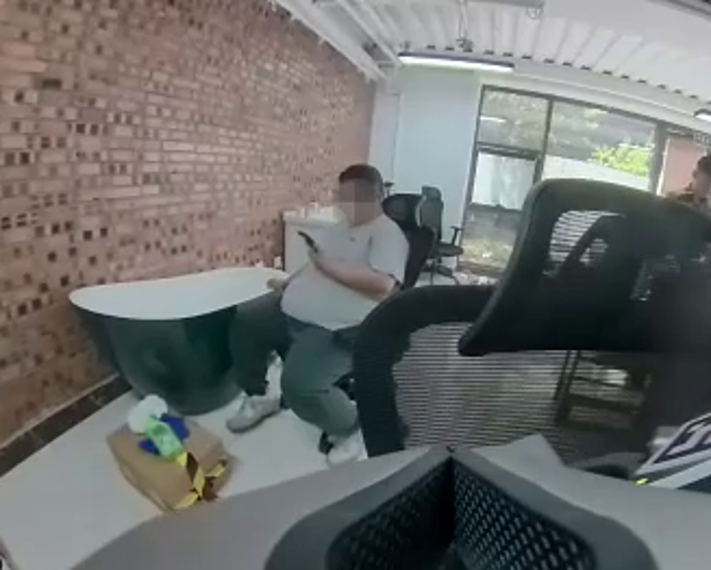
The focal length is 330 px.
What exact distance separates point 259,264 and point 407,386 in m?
2.371

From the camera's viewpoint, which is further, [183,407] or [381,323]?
[183,407]

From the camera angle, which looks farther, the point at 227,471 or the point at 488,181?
the point at 488,181

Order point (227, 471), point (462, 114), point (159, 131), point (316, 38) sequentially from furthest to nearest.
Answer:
point (462, 114), point (316, 38), point (159, 131), point (227, 471)

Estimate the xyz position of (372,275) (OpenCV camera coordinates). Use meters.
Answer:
(0.060, -0.035, 1.187)

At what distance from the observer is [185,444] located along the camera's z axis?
106.8 cm

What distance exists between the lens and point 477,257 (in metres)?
3.487

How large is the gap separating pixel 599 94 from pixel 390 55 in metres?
2.189

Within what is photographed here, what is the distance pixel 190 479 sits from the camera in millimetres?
1009

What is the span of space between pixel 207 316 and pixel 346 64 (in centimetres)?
266.4

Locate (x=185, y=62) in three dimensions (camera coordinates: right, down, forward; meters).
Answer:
(-1.007, -1.193, 1.613)

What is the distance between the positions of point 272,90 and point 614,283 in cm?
253.5

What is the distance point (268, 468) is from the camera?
1.246 meters

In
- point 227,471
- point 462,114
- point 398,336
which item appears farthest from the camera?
point 462,114

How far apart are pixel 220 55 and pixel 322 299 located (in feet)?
5.446

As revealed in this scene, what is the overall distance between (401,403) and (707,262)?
321 mm

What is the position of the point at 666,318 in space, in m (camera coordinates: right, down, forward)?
(0.271, 0.034, 0.205)

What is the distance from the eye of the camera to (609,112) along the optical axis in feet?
8.115

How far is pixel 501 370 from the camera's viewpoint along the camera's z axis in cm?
25.3

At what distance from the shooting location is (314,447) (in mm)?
1369

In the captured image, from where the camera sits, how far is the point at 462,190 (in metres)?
3.296

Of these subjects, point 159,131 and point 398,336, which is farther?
point 159,131

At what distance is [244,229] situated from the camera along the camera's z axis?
231.9 centimetres
